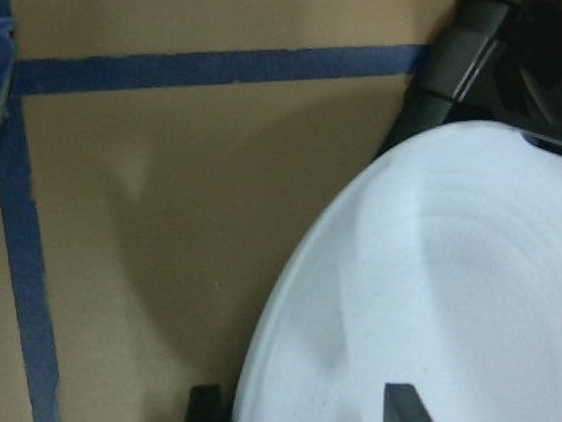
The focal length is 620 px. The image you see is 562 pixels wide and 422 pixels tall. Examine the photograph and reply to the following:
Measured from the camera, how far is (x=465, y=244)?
0.20 m

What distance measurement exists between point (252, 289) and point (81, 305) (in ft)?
0.18

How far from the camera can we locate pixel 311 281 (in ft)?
0.57

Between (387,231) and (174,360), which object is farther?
(174,360)

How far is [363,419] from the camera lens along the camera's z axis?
0.19m

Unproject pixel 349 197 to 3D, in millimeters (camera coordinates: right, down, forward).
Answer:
(19, -4, 170)

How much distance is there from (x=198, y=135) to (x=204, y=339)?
2.74 inches

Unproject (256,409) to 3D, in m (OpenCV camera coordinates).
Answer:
(-0.007, 0.055, 0.174)

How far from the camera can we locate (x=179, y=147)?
0.19 metres

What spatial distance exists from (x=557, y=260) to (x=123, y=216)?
14.1 cm

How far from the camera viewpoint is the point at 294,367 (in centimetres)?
17.9

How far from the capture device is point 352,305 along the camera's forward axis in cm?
18.3

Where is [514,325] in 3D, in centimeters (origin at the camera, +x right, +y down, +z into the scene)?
(7.8, 3.8, 21.3)

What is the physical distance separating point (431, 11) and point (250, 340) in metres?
0.13

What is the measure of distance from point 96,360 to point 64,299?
0.078 ft

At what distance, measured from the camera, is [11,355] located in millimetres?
189

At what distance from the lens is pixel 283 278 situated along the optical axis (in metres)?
0.17

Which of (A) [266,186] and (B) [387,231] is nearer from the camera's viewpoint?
(B) [387,231]

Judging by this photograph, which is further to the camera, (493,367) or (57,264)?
(493,367)

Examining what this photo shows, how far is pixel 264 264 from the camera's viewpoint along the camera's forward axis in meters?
0.21

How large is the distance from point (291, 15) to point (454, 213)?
78 mm
